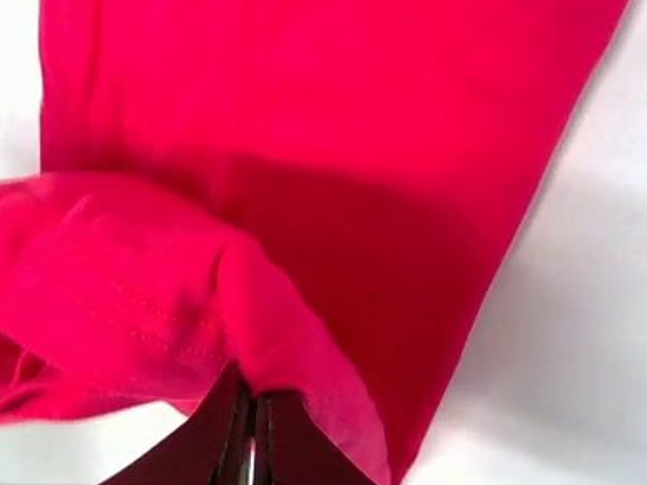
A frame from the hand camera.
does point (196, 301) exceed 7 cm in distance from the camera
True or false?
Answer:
true
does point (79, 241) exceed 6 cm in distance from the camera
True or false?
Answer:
true
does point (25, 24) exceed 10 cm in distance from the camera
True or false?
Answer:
true
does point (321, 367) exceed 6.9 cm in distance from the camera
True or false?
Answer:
true
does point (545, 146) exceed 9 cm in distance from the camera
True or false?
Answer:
true
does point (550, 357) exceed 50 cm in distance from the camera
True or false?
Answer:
false
